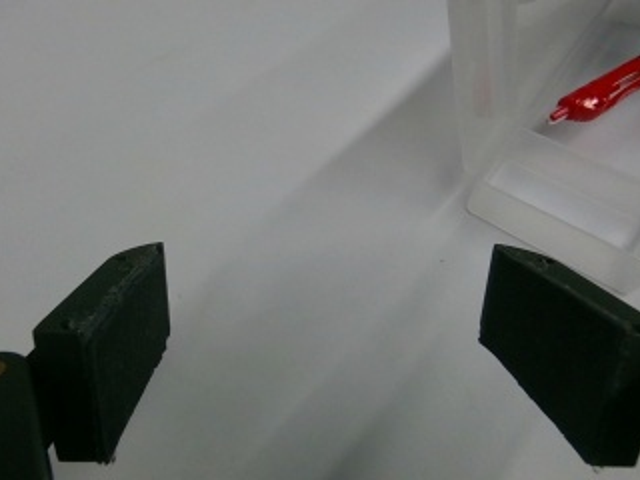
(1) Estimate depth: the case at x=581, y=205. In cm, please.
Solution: The camera is 20.5 centimeters from the case at x=581, y=205.
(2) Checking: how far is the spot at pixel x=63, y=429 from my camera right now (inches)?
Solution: Roughly 2.5 inches from the viewpoint.
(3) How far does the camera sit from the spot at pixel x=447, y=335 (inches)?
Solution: It's roughly 6.5 inches from the lens.
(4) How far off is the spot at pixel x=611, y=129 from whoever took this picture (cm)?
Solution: About 23.6 centimeters from the camera.
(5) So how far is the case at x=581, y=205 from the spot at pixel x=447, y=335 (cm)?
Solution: 9.6 centimeters
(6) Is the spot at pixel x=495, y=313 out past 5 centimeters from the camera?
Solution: yes
